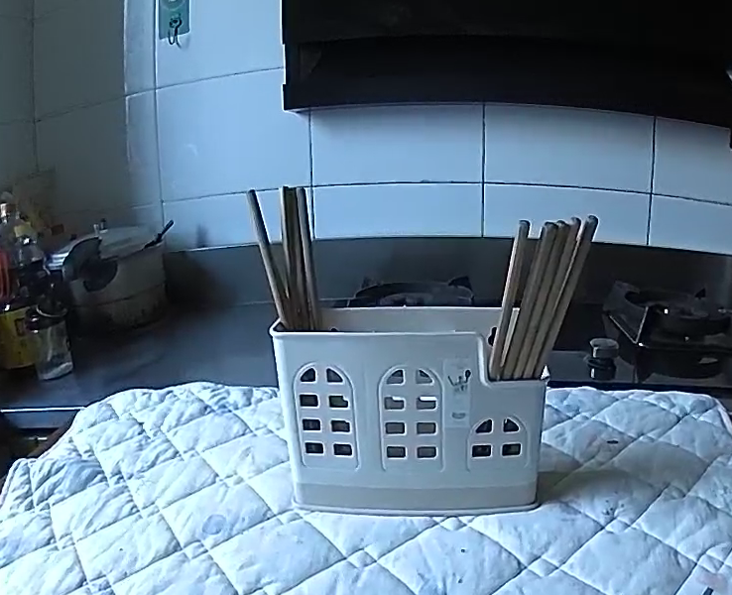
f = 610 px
The spot at pixel [498, 364] and the spot at pixel [229, 119]: which one is nearer to the camera? Reply in plain English.

Looking at the spot at pixel [498, 364] and the spot at pixel [229, 119], the camera sits closer to the spot at pixel [498, 364].

How far does the spot at pixel [498, 364] sit from the spot at pixel [433, 575]? Reply in plain English.

In the real scene, the spot at pixel [433, 575] and the spot at pixel [498, 364] are separated by 0.148 metres, point to point.

Depth estimate for the spot at pixel [184, 343], please. Reply in plain English.

The z-distance from the camera to the spot at pixel [184, 343] is 1.008 metres.

